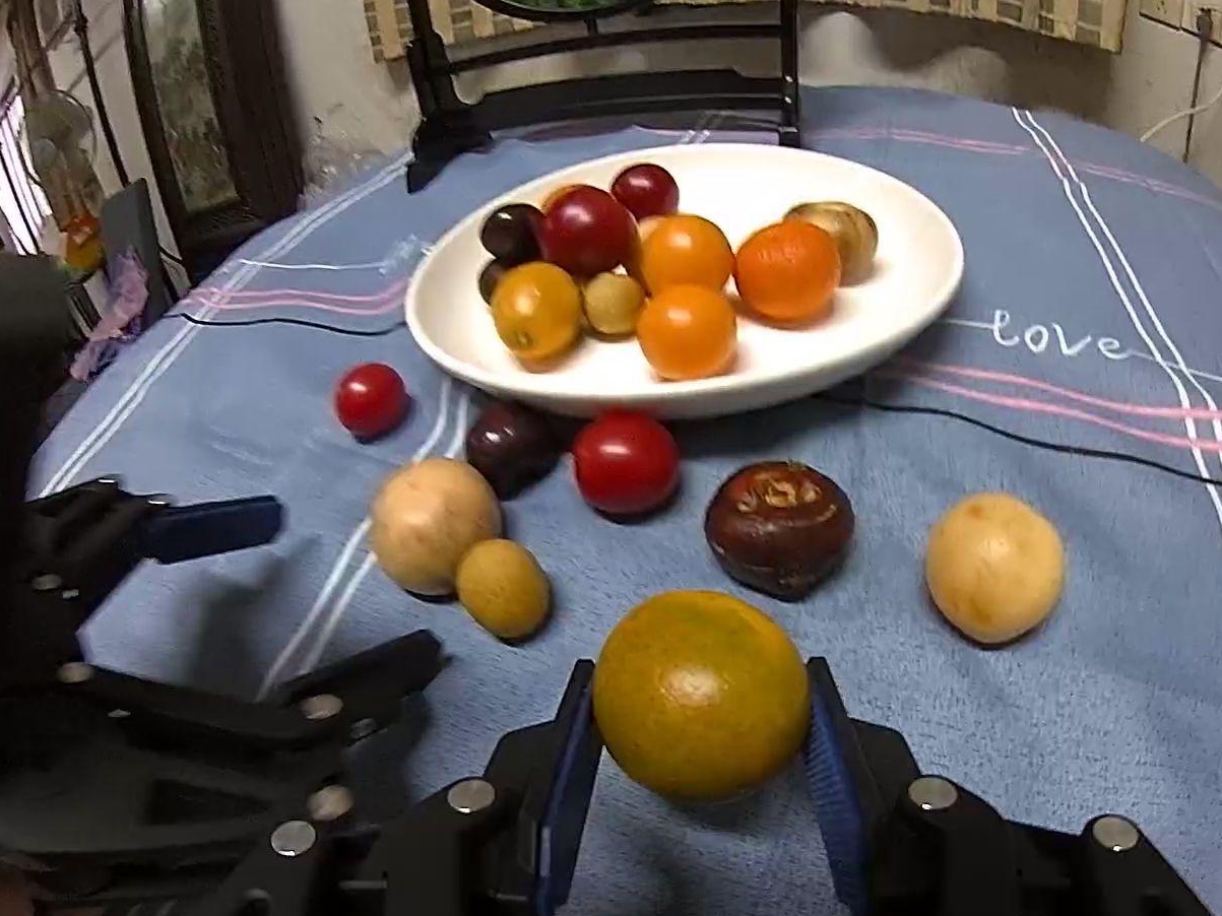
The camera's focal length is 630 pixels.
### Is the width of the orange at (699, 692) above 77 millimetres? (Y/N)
N

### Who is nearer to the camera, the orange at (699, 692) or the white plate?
the orange

